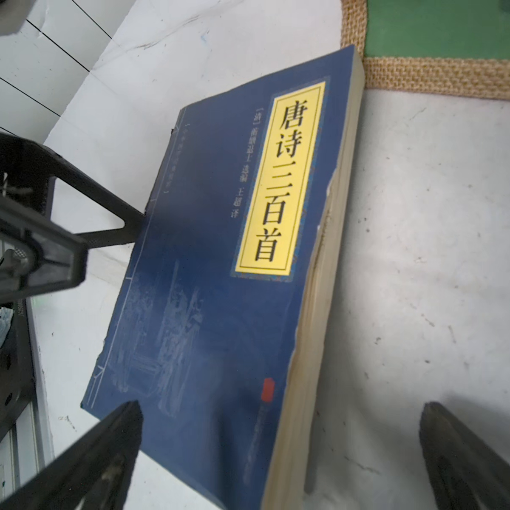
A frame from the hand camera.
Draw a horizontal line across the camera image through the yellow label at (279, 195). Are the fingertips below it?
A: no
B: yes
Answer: B
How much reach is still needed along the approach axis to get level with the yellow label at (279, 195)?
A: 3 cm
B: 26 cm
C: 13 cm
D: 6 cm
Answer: D
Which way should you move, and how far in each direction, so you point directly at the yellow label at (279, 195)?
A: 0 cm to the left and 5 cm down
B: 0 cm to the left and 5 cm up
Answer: B
